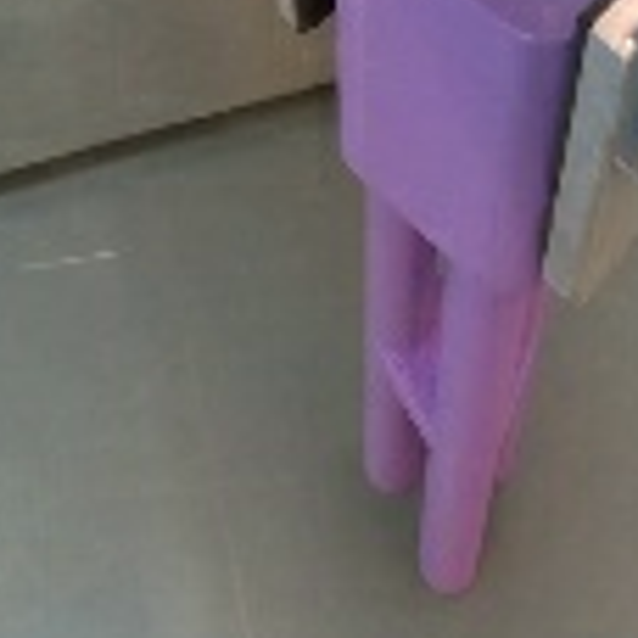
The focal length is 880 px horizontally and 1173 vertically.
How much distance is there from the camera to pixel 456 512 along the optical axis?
201mm

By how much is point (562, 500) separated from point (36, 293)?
6.50 inches

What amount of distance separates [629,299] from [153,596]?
15.7 cm

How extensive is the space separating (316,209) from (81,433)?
9.0cm

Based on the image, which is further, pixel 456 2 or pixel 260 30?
pixel 260 30

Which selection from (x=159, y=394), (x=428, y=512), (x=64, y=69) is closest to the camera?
(x=428, y=512)

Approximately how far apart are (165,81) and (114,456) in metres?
0.10

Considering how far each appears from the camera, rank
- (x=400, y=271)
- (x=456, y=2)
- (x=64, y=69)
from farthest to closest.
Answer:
(x=64, y=69) → (x=400, y=271) → (x=456, y=2)

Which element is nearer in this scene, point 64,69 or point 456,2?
point 456,2

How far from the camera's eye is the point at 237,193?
0.960ft

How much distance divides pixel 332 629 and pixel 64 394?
3.74 inches

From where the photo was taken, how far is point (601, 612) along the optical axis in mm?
229

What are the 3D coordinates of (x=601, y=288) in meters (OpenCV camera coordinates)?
(0.090, -0.007, 0.272)

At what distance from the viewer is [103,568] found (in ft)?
0.79

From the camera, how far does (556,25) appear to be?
0.13 metres

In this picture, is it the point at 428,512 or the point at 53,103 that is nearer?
the point at 428,512

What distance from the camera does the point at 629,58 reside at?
11.8 cm

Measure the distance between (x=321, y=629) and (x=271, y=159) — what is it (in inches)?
4.85

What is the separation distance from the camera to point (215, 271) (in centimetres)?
28.0

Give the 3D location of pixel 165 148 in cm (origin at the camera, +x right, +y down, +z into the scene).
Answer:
(-5.2, -4.4, 30.1)

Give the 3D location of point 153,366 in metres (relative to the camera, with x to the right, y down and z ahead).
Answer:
(-0.048, 0.010, 0.266)

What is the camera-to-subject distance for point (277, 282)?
0.28m

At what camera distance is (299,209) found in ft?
0.95
